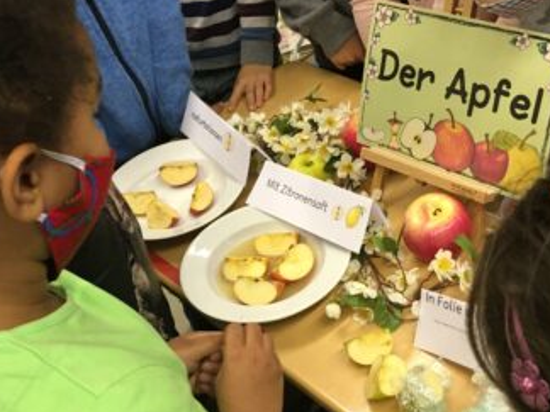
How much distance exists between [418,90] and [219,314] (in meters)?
0.49

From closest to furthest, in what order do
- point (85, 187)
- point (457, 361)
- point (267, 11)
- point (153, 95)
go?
point (85, 187), point (457, 361), point (153, 95), point (267, 11)

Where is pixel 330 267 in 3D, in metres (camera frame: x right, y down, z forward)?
(0.09, 0.10, 1.21)

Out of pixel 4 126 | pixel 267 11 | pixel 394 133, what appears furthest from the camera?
pixel 267 11

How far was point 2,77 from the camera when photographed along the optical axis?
2.00 ft

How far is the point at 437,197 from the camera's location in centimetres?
122

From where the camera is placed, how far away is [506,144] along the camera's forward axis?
1142mm

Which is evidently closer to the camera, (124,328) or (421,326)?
(124,328)

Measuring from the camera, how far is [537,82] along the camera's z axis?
3.55 ft

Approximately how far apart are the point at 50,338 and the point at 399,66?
0.78 metres

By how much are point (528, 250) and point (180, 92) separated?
113 cm

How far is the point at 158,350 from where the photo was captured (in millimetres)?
786

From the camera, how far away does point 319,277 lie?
3.95 ft

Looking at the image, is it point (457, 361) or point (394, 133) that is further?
point (394, 133)

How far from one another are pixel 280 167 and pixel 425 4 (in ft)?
1.60

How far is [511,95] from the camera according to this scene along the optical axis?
112cm

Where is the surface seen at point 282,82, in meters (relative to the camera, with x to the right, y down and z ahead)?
(0.02, -0.31, 1.81)

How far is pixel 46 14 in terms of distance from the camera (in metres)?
0.66

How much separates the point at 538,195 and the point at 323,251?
662 millimetres

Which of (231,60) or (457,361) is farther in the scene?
(231,60)

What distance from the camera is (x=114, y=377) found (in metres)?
0.67

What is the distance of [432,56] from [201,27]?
0.87 m

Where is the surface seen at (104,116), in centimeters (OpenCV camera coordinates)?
(-37, -20, 157)
